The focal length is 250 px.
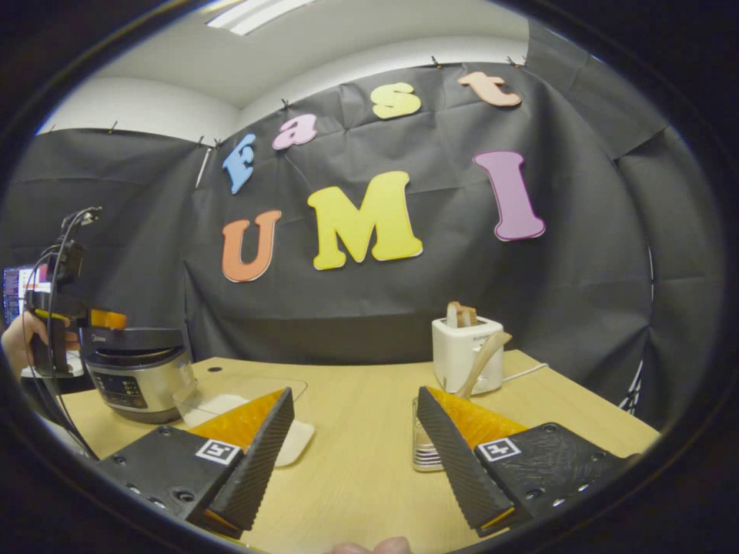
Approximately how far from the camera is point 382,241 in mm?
746

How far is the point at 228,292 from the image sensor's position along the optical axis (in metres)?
0.94

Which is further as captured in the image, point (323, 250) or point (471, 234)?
point (323, 250)

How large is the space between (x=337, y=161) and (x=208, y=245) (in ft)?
2.42

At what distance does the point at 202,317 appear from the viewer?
99.2cm

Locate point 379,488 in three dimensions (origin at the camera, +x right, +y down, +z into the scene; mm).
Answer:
(20, 275, 191)

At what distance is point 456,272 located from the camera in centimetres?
67.1

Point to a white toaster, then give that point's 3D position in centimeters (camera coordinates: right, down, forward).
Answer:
[466,350], at (19.2, 15.7, 45.1)

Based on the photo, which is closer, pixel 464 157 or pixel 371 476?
pixel 371 476

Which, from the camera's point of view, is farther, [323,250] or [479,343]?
[323,250]

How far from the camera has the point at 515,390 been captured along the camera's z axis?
40.8 cm

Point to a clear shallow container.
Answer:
[239,400]

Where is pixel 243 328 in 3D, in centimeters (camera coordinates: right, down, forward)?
(-50.0, 22.3, 90.0)

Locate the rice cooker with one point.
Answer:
[138, 377]

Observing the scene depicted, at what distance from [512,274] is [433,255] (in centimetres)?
23.5

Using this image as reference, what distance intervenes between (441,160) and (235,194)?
923 millimetres

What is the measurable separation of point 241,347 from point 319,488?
0.86 metres

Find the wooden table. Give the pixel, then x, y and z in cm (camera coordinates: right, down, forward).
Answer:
(354, 469), at (-1.3, 28.0, 23.5)

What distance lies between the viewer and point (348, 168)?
82.2cm

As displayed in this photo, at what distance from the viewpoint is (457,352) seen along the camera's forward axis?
0.46 metres

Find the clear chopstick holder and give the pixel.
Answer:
(425, 446)

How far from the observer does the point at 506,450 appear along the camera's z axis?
0.06 m
